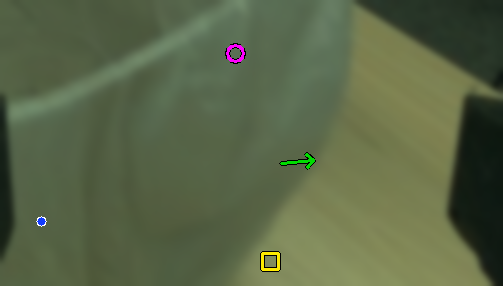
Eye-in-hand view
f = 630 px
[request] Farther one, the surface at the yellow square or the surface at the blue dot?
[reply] the surface at the yellow square
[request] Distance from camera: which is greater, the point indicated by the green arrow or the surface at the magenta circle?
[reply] the point indicated by the green arrow
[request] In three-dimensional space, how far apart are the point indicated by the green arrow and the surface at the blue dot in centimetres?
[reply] around 11.2 centimetres
